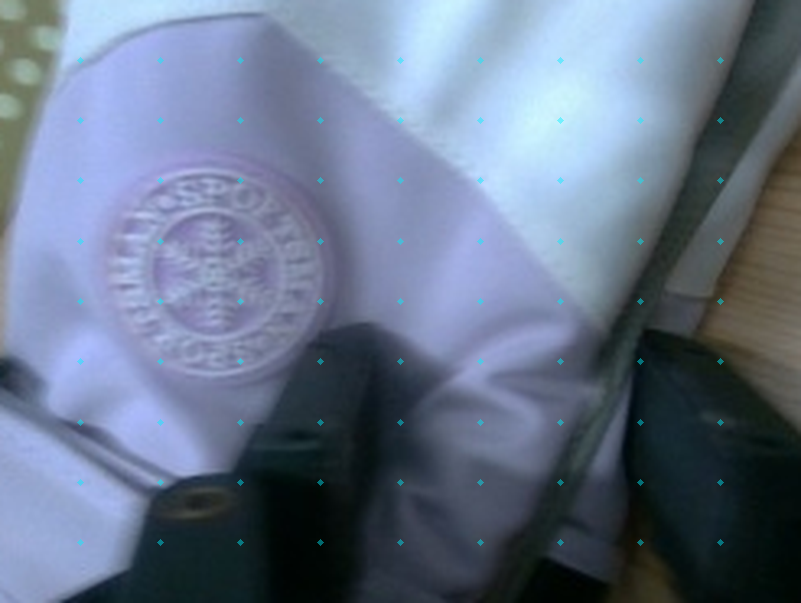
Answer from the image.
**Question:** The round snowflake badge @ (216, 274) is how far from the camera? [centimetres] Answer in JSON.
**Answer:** {"value_cm": 10.0}

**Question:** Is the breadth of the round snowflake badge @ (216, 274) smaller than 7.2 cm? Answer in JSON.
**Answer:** {"value": true}

